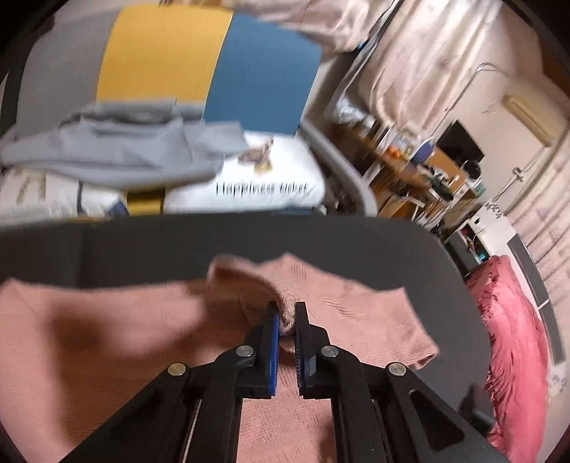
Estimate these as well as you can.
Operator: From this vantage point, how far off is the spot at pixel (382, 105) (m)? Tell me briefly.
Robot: The estimated depth of the spot at pixel (382, 105) from the camera is 0.956 m.
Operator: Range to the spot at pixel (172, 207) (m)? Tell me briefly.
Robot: The camera sees the spot at pixel (172, 207) at a depth of 0.473 m.
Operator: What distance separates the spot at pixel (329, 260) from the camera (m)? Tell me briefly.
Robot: Along the camera's viewing axis, the spot at pixel (329, 260) is 0.336 m out.
